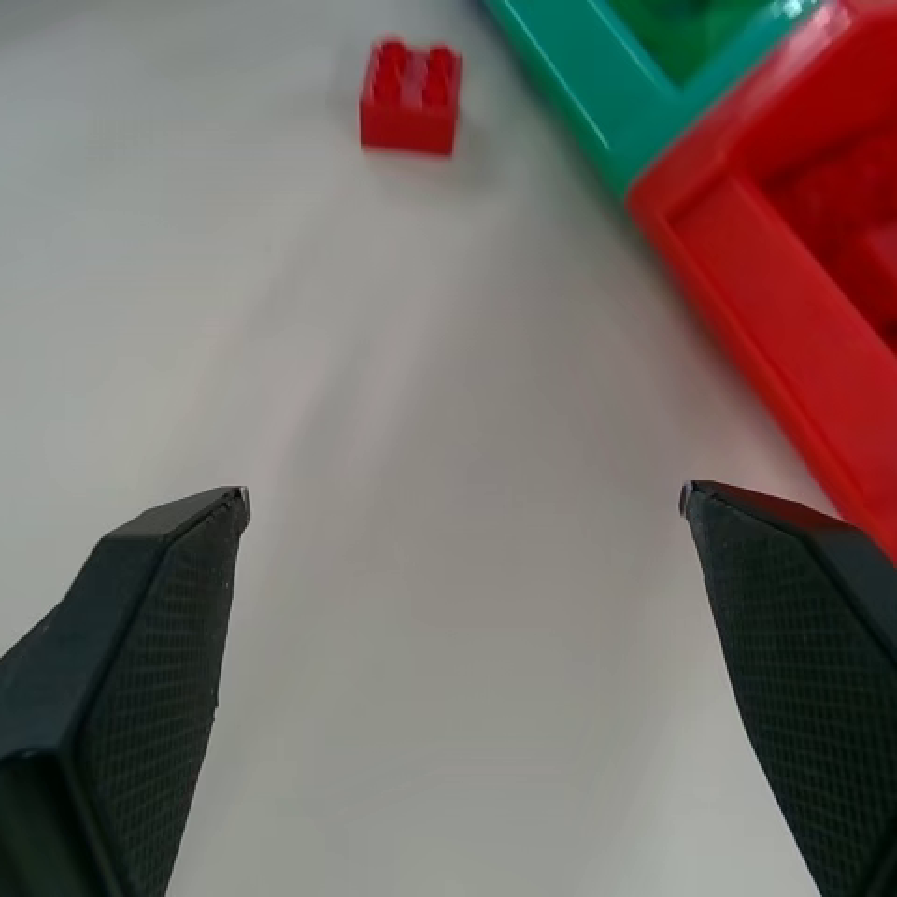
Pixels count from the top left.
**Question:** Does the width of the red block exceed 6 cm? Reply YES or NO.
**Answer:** NO

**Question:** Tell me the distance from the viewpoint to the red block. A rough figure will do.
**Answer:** Around 24 cm

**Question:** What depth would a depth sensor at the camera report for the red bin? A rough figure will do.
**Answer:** Around 18 cm

